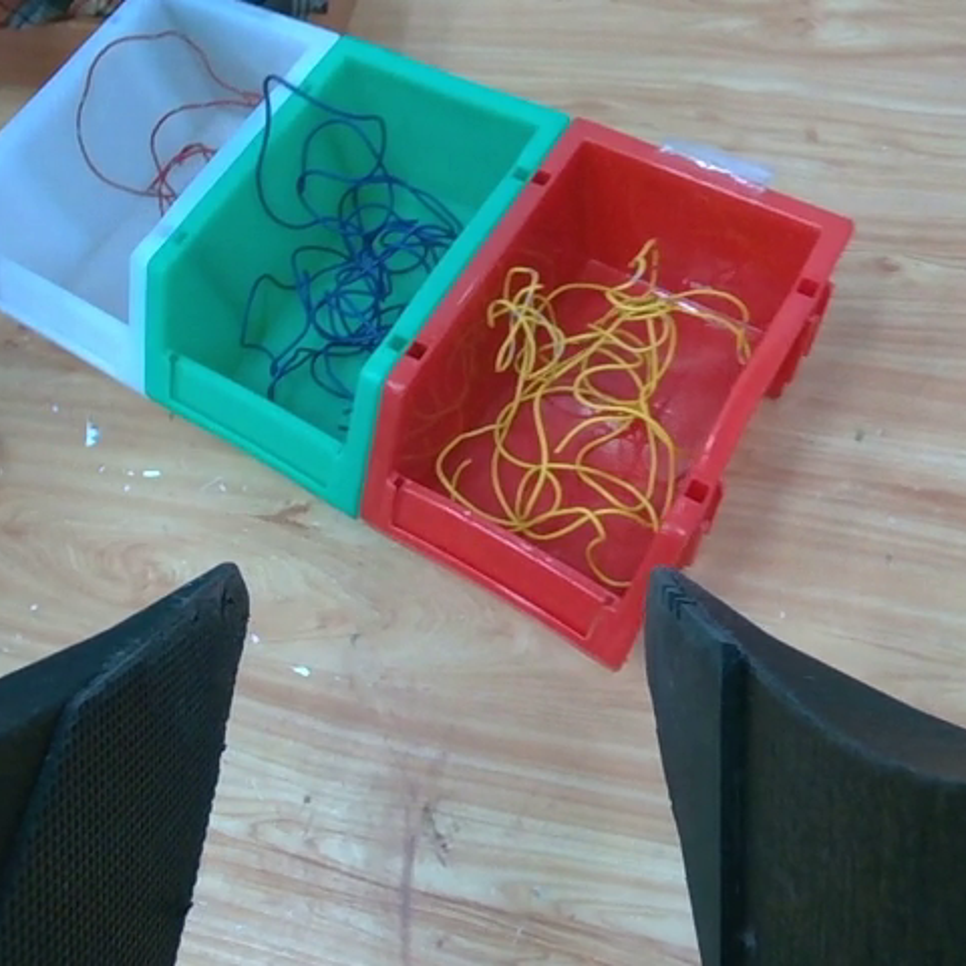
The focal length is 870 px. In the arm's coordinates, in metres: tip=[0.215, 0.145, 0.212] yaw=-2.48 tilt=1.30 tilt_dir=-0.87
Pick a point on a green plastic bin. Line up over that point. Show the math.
Green plastic bin: at (473, 135)
Going straight down, the gripper lands at: (543, 746)
Error right in the picture ≈ -0.018 m
Error up in the picture ≈ 0.251 m
Picture right, in the arm's axes = (cos(yaw), sin(yaw)) = (cos(-2.48), sin(-2.48)) = (-0.789, -0.614)
Picture up, in the arm's axes = (-sin(yaw), cos(yaw)) = (0.614, -0.789)
Move = error right × picture right + error up × picture up = -0.018 × (-0.789, -0.614) + 0.251 × (0.614, -0.789) = (0.168, -0.187) m
Goal = tip + move = (0.215, 0.145) + (0.168, -0.187) = (0.383, -0.042) m
Distance to move = √(0.168² + (-0.187)²) = 0.251 m
Already lined up (within 0.02 m)? 0.251 ≥ 0.02, so no
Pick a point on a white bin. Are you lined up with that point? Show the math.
White bin: at (59, 230)
Going straight down, the gripper lands at: (543, 746)
Error right in the picture ≈ -0.237 m
Error up in the picture ≈ 0.254 m
Picture right, in the arm's axes = (cos(yaw), sin(yaw)) = (cos(-2.48), sin(-2.48)) = (-0.789, -0.614)
Picture up, in the arm's axes = (-sin(yaw), cos(yaw)) = (0.614, -0.789)
Move = error right × picture right + error up × picture up = -0.237 × (-0.789, -0.614) + 0.254 × (0.614, -0.789) = (0.343, -0.055) m
Goal = tip + move = (0.215, 0.145) + (0.343, -0.055) = (0.558, 0.090) m
Distance to move = √(0.343² + (-0.055)²) = 0.347 m
Lined up (within 0.02 m)? 0.347 ≥ 0.02, so no
